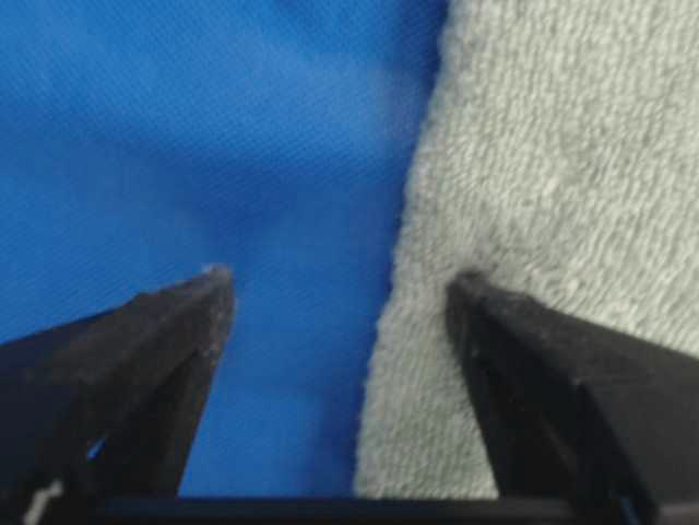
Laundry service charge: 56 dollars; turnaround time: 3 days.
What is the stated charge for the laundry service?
56 dollars.
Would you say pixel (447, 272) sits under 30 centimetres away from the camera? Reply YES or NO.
YES
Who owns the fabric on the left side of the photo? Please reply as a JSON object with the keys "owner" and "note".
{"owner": null, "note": "The owner of the fabric cannot be determined from the photo."}
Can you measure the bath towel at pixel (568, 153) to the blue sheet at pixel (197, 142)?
8 centimetres
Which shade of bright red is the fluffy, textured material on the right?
The fluffy material on the right is not red; it is a pale greyish colour.
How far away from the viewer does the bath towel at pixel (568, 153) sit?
15 centimetres
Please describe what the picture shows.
The picture shows a close-up of a smooth blue fabric on the left beside a pale grey, towel-like fabric on the right, with two dark gripper fingers in the lower corners.
